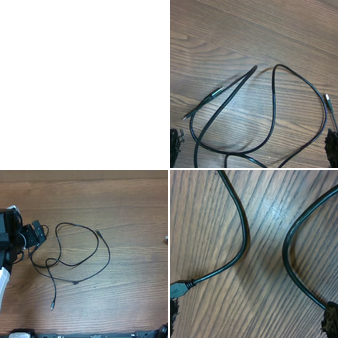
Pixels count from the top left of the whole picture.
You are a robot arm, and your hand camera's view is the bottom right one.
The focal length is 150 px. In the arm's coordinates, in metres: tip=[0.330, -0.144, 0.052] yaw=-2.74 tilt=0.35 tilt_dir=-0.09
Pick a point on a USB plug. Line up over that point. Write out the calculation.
USB plug: pixel (171, 292)
Going straight down, the gripper lands at: (270, 273)
Error right in the image ≈ -0.098 m
Error up in the image ≈ -0.023 m
Image right, in the arm's axes = (cos(yaw), sin(yaw)) = (cos(-2.74), sin(-2.74)) = (-0.920, -0.391)
Image up, in the arm's axes = (-sin(yaw), cos(yaw)) = (0.391, -0.920)
Move = error right × image right + error up × image up = -0.098 × (-0.920, -0.391) + (-0.023) × (0.391, -0.920) = (0.081, 0.059) m
New position = tip + move = (0.330, -0.144) + (0.081, 0.059) = (0.411, -0.085) m
Length of the move = √(0.081² + 0.059²) = 0.100 m
Lined up already (within 0.02 m)? 0.100 ≥ 0.02, so no
